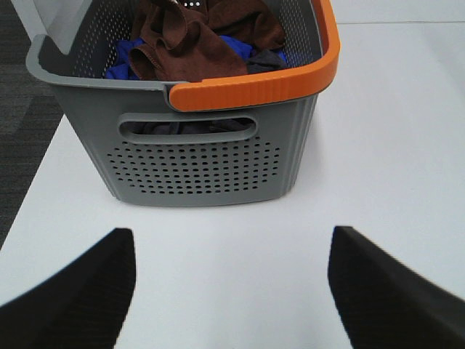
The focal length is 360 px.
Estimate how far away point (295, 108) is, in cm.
30.8
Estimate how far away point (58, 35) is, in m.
0.532
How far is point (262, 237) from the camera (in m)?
0.397
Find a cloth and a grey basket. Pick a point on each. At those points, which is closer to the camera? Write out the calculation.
Cloth: at (183, 49), depth ≈ 42.6 cm
Grey basket: at (249, 165), depth ≈ 36.1 cm
Compare the depths: 36.1 < 42.6
Closer: grey basket
